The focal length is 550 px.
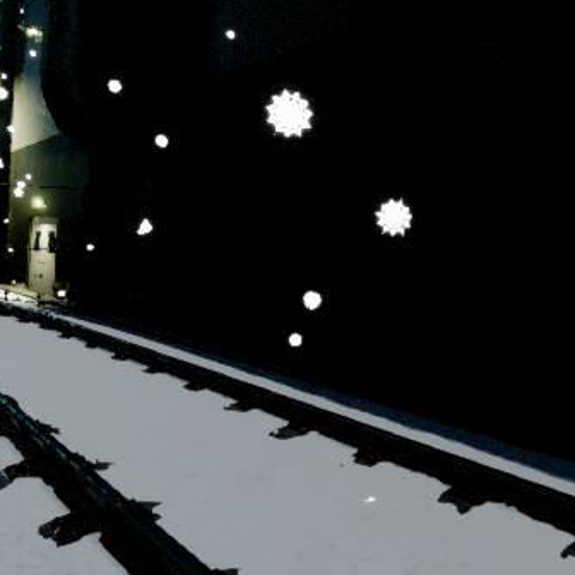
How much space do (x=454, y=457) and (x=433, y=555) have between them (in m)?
1.04

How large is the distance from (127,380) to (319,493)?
3518mm

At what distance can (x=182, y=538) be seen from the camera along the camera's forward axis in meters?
2.69

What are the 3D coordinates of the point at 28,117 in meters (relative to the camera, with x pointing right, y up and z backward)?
(-8.85, 5.84, -20.94)

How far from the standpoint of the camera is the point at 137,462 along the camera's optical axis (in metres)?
3.70

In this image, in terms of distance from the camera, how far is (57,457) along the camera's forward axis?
3.25 m

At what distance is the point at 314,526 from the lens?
2881 millimetres

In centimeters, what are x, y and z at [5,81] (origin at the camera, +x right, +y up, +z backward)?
(-1023, 755, -2246)

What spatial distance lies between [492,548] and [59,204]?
1751cm

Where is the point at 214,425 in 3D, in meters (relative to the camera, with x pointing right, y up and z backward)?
(-0.58, -1.18, -4.68)

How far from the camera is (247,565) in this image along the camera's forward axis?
245cm

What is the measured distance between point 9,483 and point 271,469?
4.96 feet

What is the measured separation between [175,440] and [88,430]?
663mm

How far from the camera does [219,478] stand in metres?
3.49

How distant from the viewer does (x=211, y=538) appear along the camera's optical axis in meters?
2.69

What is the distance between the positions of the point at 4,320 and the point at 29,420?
6957 mm

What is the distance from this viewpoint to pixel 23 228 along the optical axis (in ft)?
68.7

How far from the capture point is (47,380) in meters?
6.00
